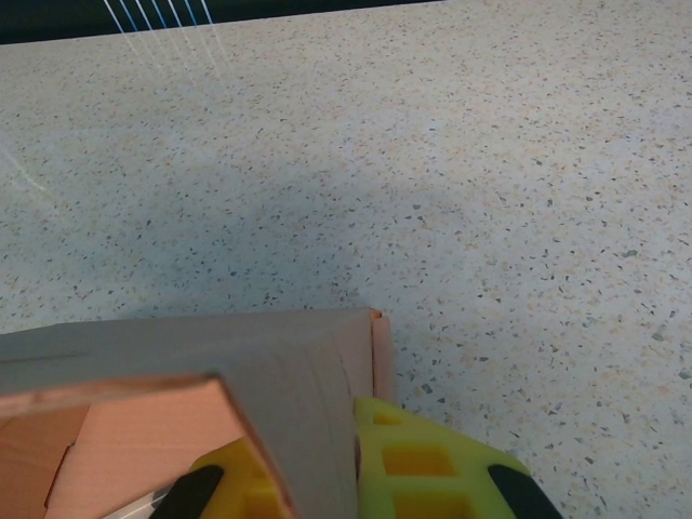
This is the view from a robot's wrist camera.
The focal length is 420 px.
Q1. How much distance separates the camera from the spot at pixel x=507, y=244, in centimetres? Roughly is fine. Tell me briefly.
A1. The distance between the lens and the spot at pixel x=507, y=244 is 22 cm.

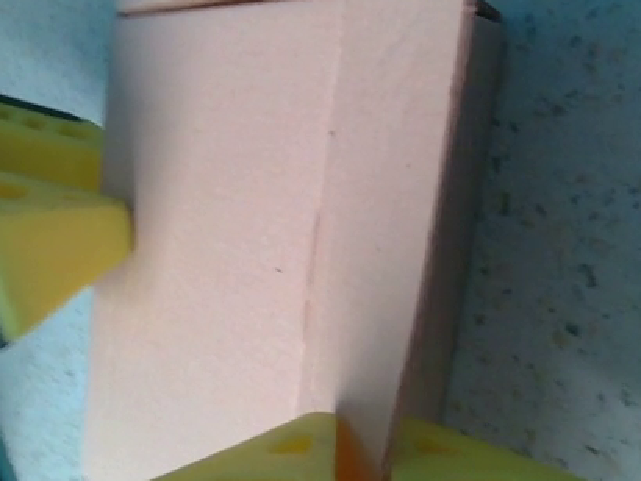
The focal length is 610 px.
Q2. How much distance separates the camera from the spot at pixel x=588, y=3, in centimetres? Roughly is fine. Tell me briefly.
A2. The distance between the lens and the spot at pixel x=588, y=3 is 11 cm.

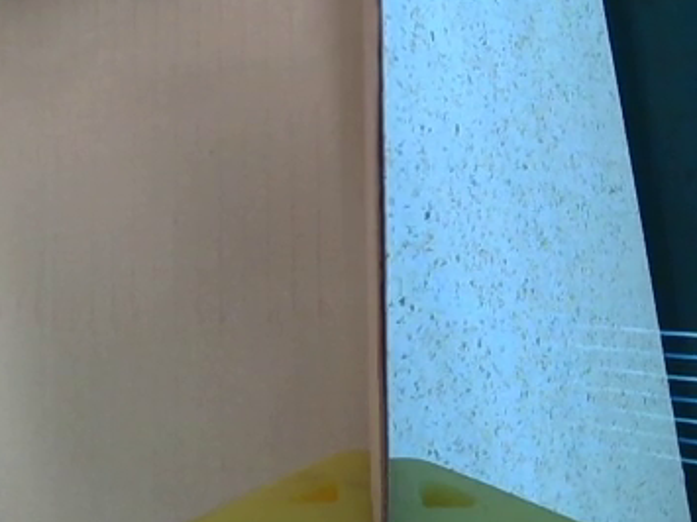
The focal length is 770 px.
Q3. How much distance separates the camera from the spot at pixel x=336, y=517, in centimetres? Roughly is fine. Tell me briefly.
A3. The distance between the lens and the spot at pixel x=336, y=517 is 8 cm.

